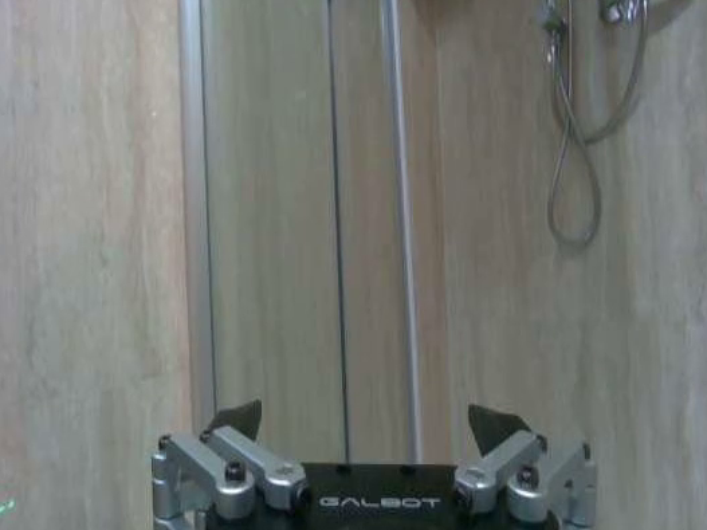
**Question:** Which is more close to camera, point column 629, row 380 or point column 519, row 90?
**Answer:** point column 629, row 380

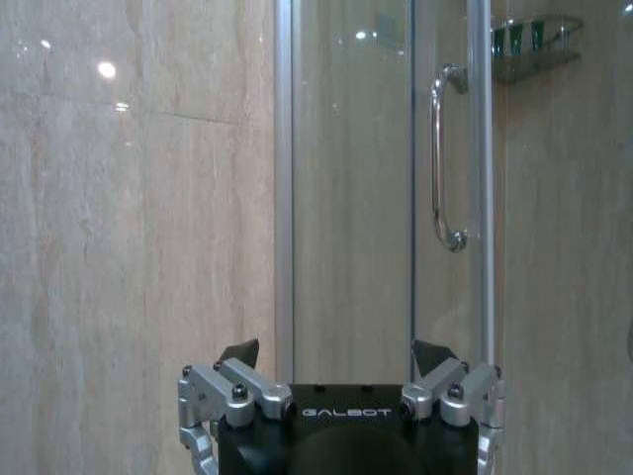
**Question:** Which is more close to camera, point column 547, row 232 or point column 347, row 118?
**Answer:** point column 347, row 118

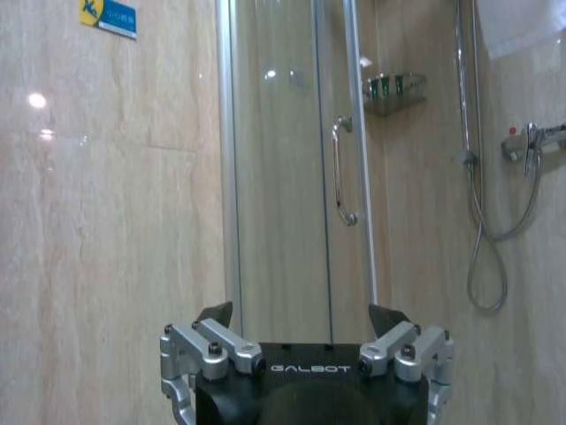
**Question:** Which is more close to camera, point column 196, row 152 or point column 493, row 99?
**Answer:** point column 196, row 152

